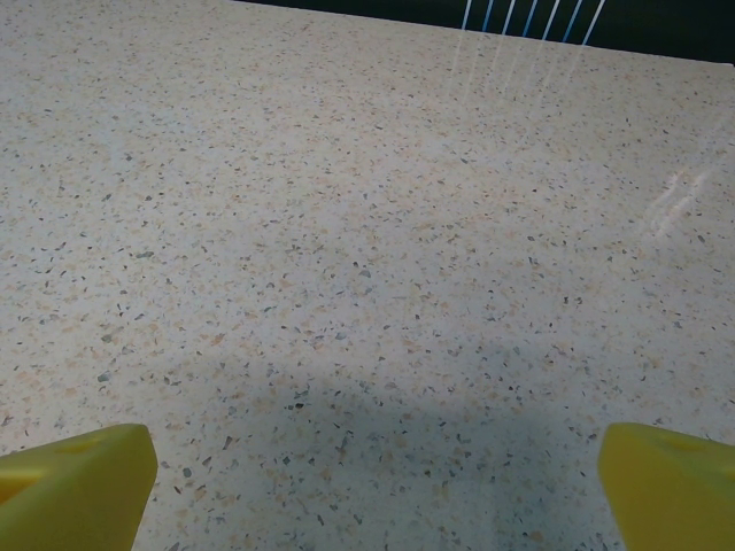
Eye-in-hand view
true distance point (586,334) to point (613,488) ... 120 mm
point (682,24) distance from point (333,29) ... 303 mm
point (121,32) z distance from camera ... 331 mm
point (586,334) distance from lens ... 199 mm
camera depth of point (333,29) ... 363 mm
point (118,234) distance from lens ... 212 mm
